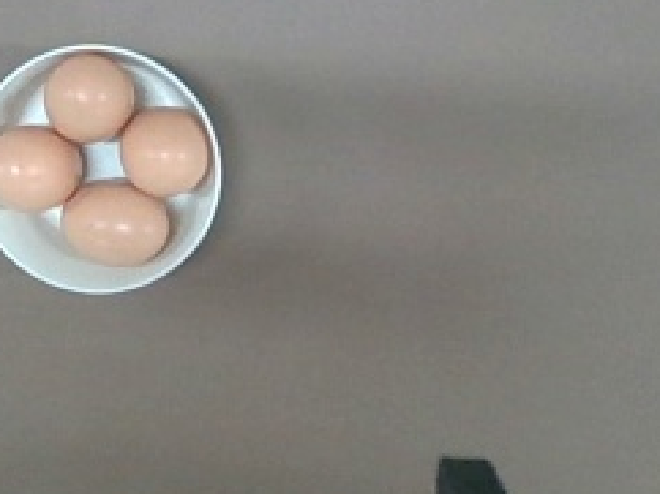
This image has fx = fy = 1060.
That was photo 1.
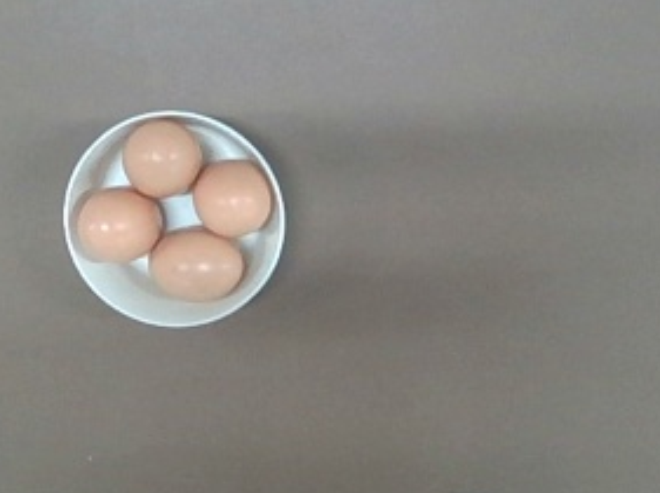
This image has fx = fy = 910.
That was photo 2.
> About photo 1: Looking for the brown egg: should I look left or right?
left
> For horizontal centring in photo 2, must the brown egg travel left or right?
right
